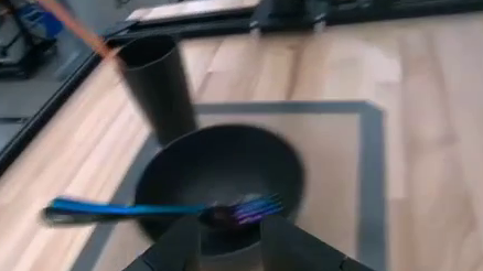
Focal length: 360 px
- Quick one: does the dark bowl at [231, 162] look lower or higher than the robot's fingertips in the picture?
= higher
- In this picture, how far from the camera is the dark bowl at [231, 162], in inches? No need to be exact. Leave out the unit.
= 14
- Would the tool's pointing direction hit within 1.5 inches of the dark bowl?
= nope
